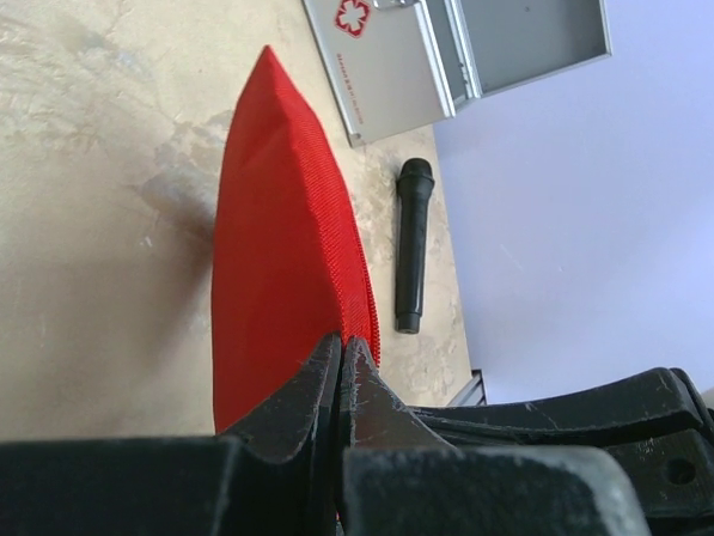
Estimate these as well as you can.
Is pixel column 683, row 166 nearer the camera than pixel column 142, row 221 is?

Nope.

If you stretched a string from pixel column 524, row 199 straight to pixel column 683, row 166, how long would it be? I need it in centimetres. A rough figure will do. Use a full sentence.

A straight line from pixel column 524, row 199 to pixel column 683, row 166 would be 23 centimeters long.

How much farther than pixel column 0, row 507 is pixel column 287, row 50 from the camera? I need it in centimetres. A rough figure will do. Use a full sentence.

From the camera, pixel column 287, row 50 is more distant than pixel column 0, row 507 by 40 centimeters.

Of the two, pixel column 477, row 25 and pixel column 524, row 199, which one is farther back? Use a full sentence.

In this photo, of pixel column 477, row 25 and pixel column 524, row 199, the more distant one is pixel column 524, row 199.

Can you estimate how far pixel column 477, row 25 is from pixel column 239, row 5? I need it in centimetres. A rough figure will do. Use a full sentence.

The direct distance between pixel column 239, row 5 and pixel column 477, row 25 works out to 34 centimeters.

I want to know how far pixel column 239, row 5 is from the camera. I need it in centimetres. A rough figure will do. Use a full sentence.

Relative to the camera, pixel column 239, row 5 sits at a depth of 38 centimeters.

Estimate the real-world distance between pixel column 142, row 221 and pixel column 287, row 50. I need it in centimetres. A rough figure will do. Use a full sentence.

The real-world distance between pixel column 142, row 221 and pixel column 287, row 50 is approximately 25 centimeters.

